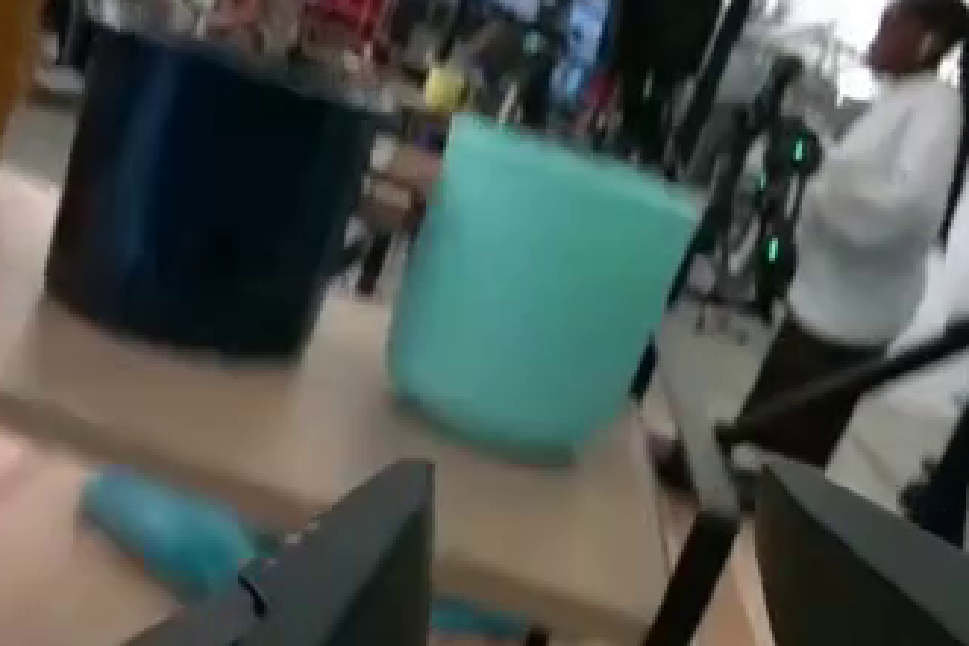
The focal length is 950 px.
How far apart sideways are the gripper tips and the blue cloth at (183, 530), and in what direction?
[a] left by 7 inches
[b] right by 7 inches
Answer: a
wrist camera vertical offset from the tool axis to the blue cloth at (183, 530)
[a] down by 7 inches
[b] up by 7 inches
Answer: a
